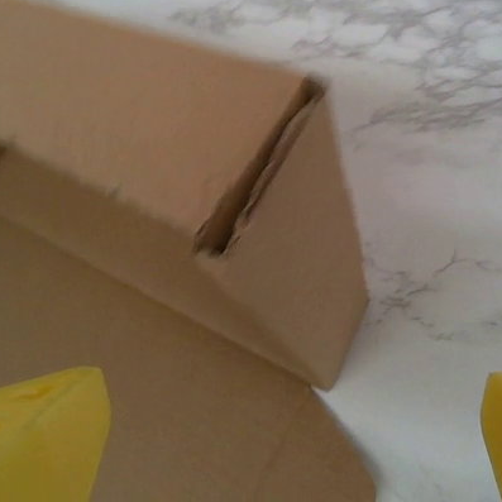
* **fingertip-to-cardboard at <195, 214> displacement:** left 0.020 m, then up 0.027 m, then forward 0.021 m
